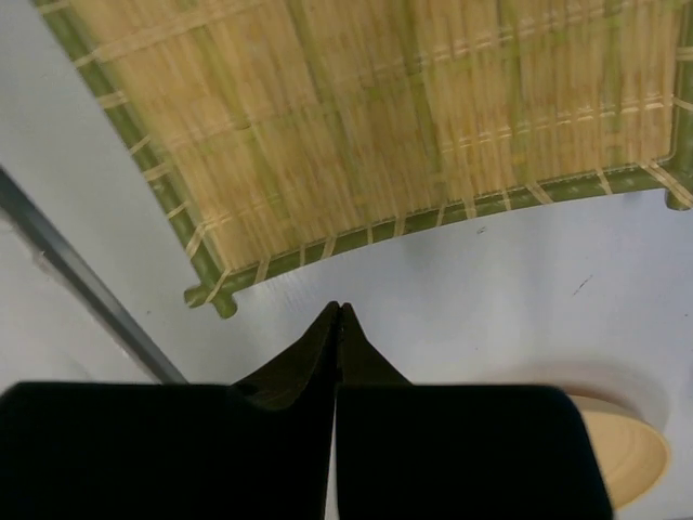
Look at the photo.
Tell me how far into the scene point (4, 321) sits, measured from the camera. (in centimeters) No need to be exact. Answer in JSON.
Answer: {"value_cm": 23}
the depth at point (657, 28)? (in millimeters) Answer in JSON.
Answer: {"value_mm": 147}
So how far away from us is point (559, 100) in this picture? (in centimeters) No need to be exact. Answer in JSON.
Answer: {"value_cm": 16}
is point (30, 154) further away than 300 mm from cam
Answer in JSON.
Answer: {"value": false}
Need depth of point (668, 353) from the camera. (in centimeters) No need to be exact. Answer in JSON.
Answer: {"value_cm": 27}
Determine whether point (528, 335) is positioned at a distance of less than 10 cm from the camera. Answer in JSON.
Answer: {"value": false}
